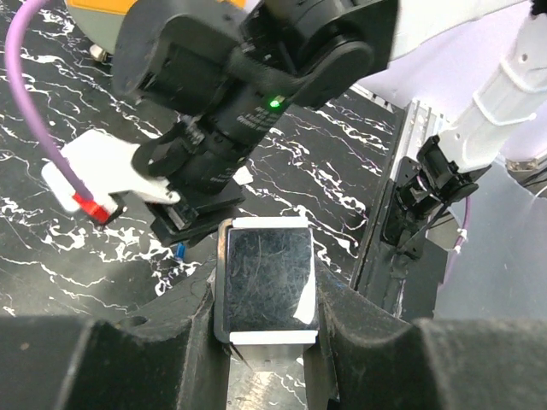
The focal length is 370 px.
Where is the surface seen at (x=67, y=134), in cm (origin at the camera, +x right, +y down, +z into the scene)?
(-26.4, -9.1, 47.1)

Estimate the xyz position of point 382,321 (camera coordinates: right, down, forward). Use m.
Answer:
(0.022, 0.023, 0.073)

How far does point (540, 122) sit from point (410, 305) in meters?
0.50

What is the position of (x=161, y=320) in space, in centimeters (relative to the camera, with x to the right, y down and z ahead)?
(-2.2, 2.3, 7.3)

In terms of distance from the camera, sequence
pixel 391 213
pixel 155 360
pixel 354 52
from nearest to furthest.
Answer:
pixel 155 360, pixel 354 52, pixel 391 213

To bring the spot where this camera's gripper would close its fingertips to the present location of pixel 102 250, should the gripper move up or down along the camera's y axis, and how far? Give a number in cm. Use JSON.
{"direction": "down", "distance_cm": 3.2}

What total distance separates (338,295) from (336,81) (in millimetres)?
173

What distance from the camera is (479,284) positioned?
1.892ft

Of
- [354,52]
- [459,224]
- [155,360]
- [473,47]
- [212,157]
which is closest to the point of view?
[155,360]

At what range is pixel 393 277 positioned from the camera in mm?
526

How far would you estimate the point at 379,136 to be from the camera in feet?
2.26

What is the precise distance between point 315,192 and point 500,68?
0.28 meters

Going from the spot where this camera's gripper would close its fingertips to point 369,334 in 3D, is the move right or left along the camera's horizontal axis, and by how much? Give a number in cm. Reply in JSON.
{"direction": "right", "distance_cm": 2.0}

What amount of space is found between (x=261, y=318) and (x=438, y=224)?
0.60 meters

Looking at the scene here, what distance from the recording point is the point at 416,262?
1.819ft

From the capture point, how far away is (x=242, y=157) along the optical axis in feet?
0.94

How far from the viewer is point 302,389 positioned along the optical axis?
403 mm

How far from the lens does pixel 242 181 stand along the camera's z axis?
0.52 m

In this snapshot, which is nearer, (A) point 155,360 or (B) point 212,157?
(A) point 155,360

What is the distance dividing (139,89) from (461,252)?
56.5 cm

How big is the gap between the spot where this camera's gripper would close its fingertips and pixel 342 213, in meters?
0.42

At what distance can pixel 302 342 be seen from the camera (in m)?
0.08

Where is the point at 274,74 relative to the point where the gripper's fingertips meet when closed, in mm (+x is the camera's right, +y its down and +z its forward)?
(4, -100, 79)

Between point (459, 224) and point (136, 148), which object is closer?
point (136, 148)

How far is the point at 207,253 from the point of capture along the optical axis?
450 mm

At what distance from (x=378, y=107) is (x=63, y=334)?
77.0 cm
